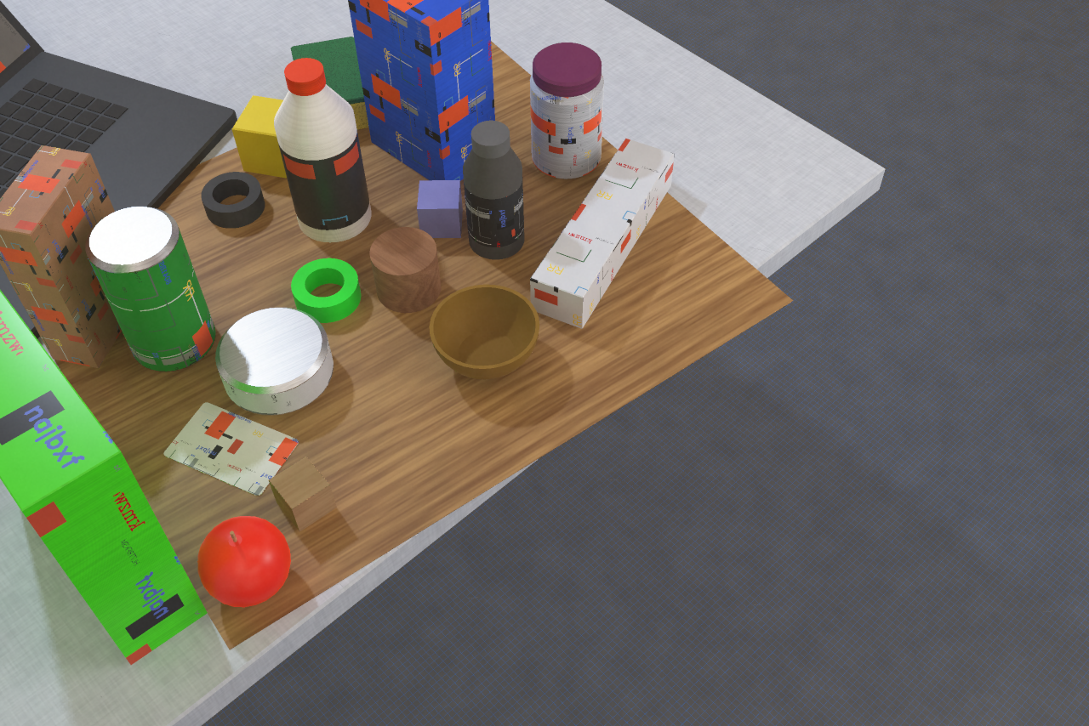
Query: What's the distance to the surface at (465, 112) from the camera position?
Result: 98.4 cm
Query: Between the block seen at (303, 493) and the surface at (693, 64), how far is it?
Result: 60.1 cm
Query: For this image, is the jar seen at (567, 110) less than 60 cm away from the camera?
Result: no
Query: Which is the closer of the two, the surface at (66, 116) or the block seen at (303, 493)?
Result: the block seen at (303, 493)
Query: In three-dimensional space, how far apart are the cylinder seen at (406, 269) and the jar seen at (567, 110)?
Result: 19.8 cm
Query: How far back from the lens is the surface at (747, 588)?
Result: 159.5 cm
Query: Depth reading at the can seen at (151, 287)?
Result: 82.5 cm
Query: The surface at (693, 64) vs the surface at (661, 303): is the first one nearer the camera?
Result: no
